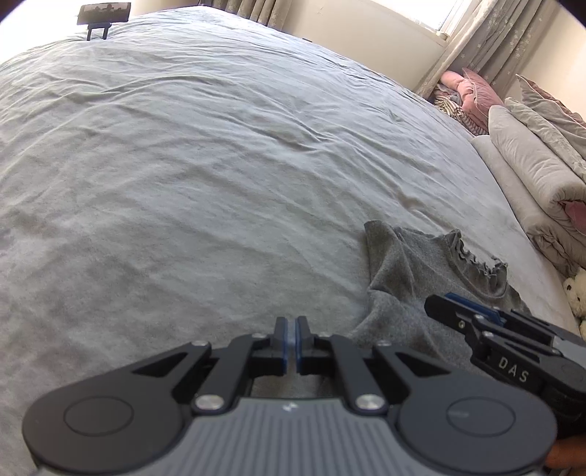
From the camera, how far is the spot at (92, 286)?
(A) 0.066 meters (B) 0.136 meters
(B)
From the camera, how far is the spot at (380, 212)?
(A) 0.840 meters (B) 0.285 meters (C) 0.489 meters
(B)
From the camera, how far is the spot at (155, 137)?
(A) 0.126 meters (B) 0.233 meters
(B)
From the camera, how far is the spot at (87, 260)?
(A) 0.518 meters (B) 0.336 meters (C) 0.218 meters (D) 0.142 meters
(D)
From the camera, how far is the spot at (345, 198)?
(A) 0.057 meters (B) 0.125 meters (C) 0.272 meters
(C)
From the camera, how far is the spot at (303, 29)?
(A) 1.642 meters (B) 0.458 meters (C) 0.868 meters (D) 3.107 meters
(A)
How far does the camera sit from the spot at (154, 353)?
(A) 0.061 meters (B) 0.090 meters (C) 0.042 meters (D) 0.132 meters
(D)
